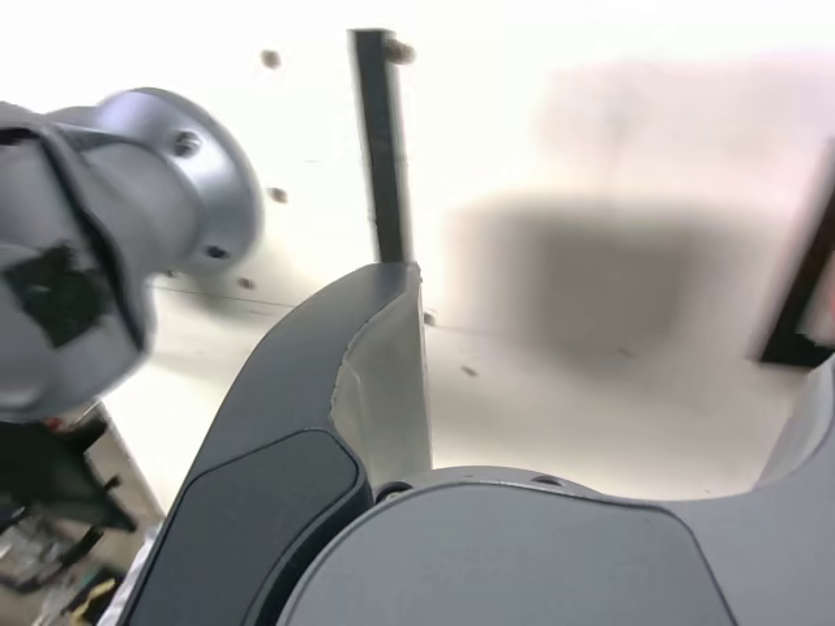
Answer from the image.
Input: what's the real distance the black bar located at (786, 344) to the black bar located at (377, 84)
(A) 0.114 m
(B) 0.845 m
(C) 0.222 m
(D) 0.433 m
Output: C
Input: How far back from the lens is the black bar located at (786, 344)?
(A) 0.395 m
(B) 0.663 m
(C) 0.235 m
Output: C
